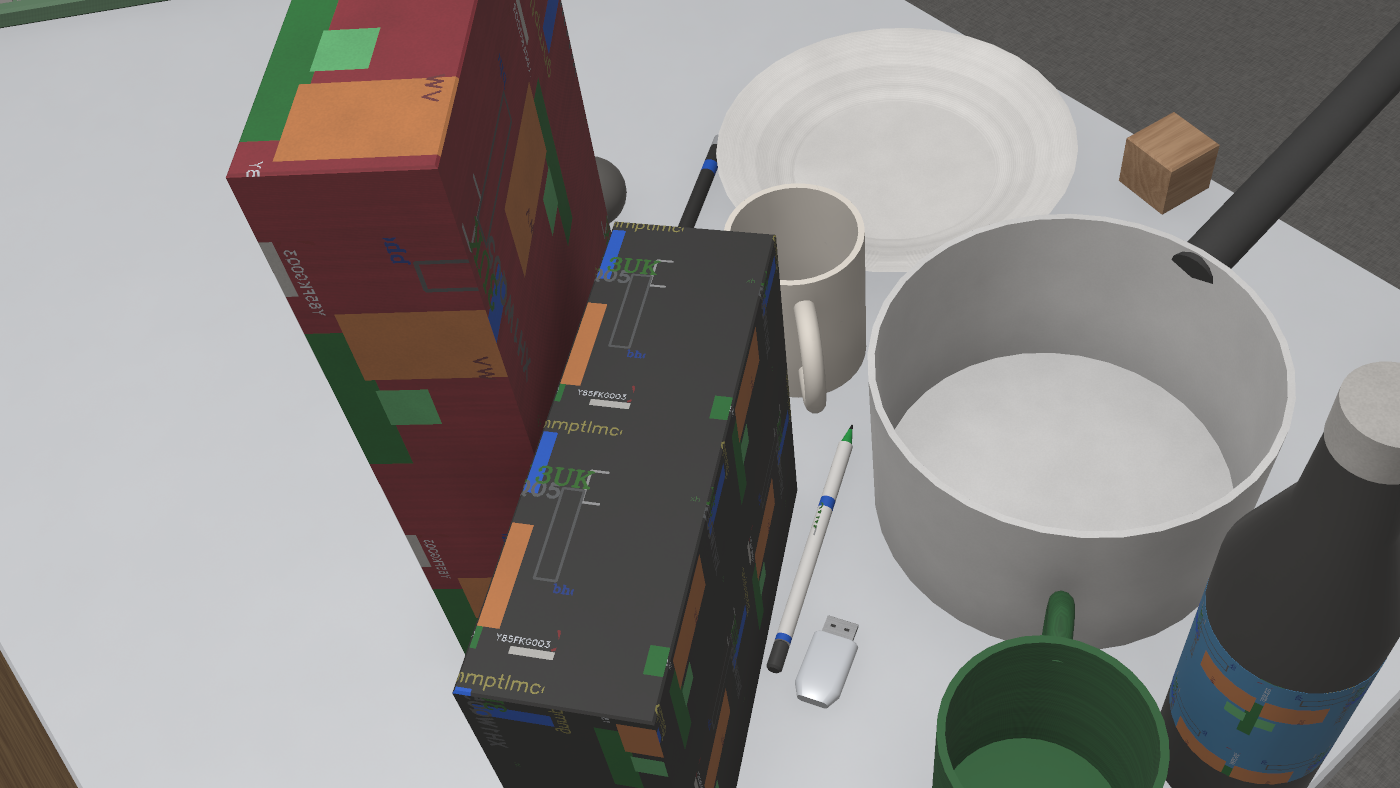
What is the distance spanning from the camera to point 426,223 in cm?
39.3

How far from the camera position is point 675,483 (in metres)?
0.459

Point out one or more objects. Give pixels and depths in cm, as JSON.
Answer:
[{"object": "mug", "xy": [820, 301], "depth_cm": 64.0}, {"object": "box", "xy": [645, 528], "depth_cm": 44.9}]

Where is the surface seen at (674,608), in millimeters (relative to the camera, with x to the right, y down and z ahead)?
(-8, 66, 430)

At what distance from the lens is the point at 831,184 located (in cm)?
77.9

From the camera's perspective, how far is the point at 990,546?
547 mm

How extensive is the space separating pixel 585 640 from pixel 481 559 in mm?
123

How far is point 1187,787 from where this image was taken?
1.780 feet

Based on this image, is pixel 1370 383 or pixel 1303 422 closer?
pixel 1370 383

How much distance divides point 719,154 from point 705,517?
0.367 m

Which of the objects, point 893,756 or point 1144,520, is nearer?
point 893,756

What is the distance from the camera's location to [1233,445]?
2.065 feet

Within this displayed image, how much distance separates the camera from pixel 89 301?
78.8cm

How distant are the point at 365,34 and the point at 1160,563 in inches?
13.82

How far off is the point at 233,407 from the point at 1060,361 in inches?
16.69

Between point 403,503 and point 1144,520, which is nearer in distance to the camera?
point 403,503

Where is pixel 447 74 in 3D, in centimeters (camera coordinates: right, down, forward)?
(-7.2, -9.2, 40.0)

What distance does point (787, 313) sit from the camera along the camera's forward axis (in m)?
0.645
